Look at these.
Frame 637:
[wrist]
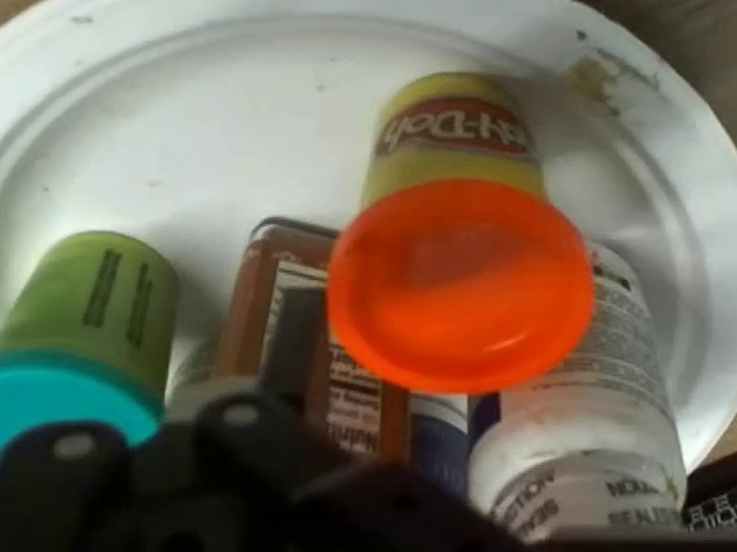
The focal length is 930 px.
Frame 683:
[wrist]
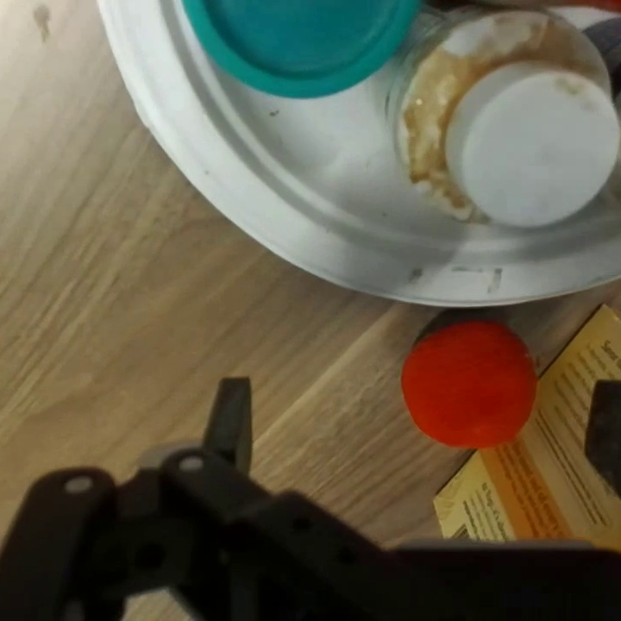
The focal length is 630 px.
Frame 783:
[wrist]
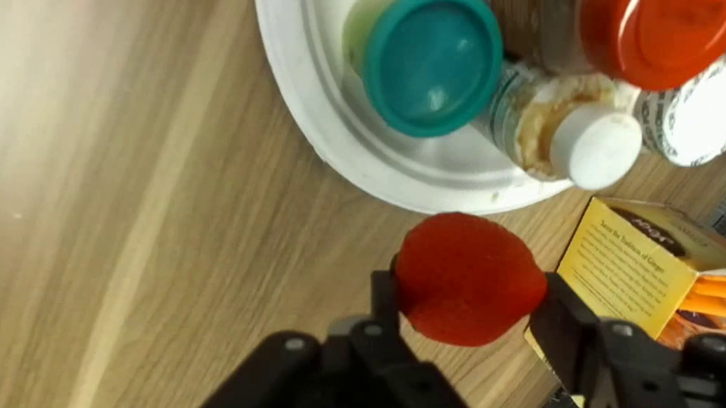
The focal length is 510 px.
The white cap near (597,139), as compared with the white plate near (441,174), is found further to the right in the image.
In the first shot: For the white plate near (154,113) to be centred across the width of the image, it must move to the right.
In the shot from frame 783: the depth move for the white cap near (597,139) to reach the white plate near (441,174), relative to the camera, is farther
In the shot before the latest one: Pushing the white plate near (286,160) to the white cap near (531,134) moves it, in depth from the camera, closer
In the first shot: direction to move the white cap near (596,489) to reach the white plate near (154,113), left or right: left
